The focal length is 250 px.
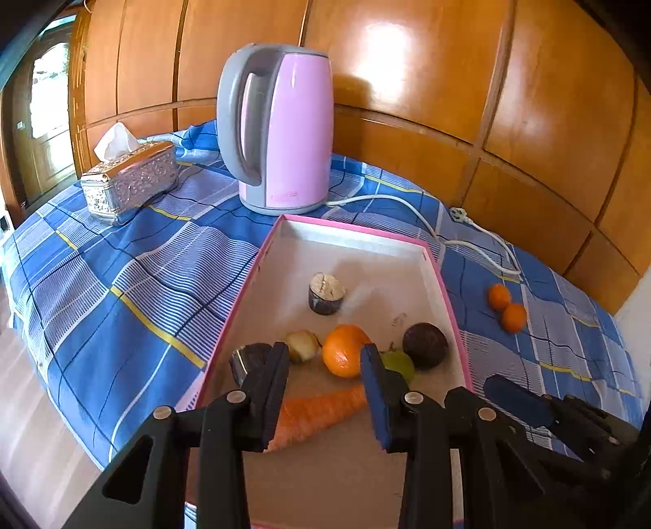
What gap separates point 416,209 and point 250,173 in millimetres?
301

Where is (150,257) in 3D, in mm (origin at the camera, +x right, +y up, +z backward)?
(-210, 31, -252)

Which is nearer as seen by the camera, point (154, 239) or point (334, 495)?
point (334, 495)

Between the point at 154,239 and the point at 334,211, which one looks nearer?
the point at 154,239

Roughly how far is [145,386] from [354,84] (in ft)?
1.824

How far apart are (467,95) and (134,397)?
0.631 metres

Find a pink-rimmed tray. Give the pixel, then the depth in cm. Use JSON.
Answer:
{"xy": [354, 233], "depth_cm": 29.9}

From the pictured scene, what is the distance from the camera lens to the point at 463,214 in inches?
17.59

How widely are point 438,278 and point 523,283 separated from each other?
24.3 centimetres

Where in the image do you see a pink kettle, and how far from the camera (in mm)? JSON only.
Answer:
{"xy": [280, 130], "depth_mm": 263}

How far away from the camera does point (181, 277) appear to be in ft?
0.767

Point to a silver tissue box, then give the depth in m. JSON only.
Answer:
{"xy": [129, 184], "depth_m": 0.288}

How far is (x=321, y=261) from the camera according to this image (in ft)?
0.924

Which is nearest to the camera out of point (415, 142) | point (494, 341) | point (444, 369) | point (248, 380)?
point (248, 380)

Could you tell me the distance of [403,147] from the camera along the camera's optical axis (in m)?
0.428

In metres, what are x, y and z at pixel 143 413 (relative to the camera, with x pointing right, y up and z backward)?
(-0.133, -0.096, -0.130)

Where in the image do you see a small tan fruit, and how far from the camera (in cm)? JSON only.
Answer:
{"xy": [303, 346], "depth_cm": 17.8}

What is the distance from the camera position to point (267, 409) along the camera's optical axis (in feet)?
0.254

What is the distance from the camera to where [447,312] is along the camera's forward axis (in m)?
0.217

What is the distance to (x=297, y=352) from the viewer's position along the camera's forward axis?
0.580 feet

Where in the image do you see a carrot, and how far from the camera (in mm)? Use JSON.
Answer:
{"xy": [322, 411], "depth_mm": 141}

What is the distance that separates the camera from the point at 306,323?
0.714ft
